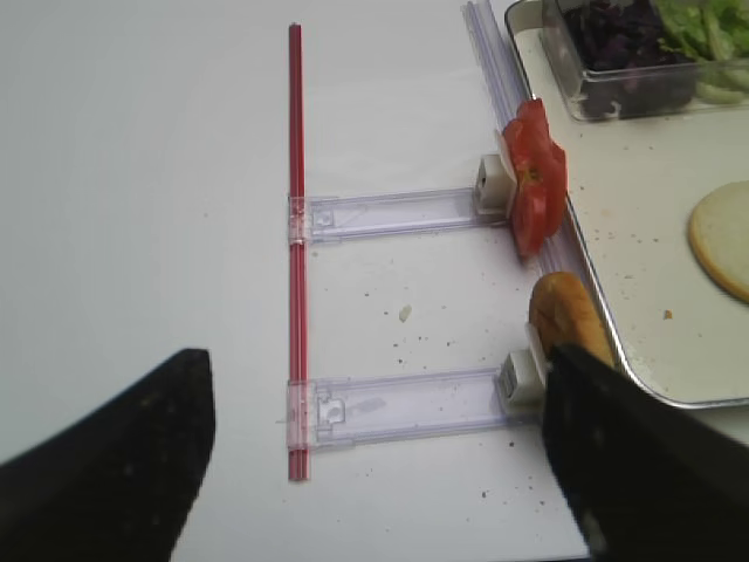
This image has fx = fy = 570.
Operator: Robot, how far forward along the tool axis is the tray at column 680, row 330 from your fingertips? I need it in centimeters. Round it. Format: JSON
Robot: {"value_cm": 21}
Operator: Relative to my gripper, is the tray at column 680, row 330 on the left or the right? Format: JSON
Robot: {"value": "right"}
